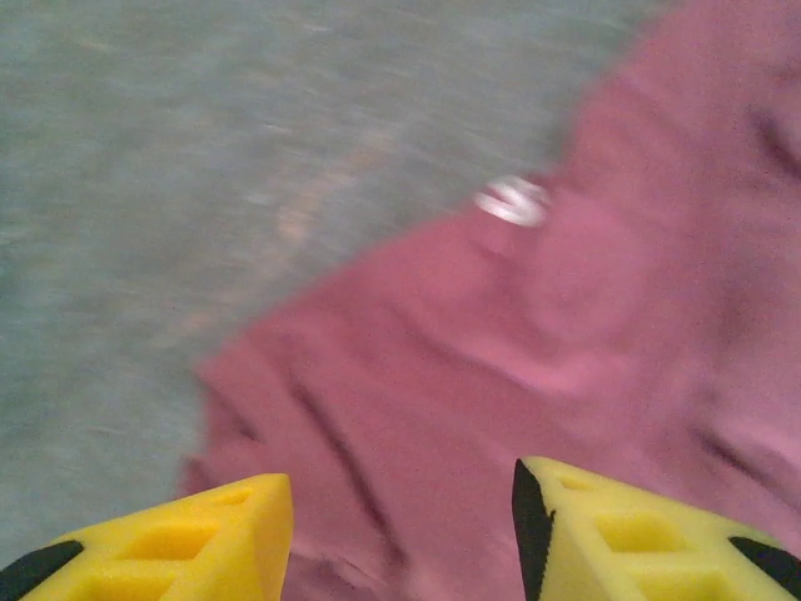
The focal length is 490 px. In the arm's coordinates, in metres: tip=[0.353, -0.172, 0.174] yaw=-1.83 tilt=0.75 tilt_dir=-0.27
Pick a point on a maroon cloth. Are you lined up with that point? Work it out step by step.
Maroon cloth: at (616, 338)
Going straight down, the gripper lands at: (401, 464)
Offset right in the image ≈ 0.115 m
Offset up in the image ≈ 0.063 m
Image right, in the arm's axes = (cos(yaw), sin(yaw)) = (cos(-1.83), sin(-1.83)) = (-0.256, -0.967)
Image up, in the arm's axes = (-sin(yaw), cos(yaw)) = (0.967, -0.256)
Move = offset right × image right + offset up × image up = 0.115 × (-0.256, -0.967) + 0.063 × (0.967, -0.256) = (0.031, -0.127) m
Goal = tip + move = (0.353, -0.172) + (0.031, -0.127) = (0.384, -0.299) m
Distance to move = √(0.031² + (-0.127)²) = 0.131 m
Lined up (within 0.02 m)? 0.131 ≥ 0.02, so no
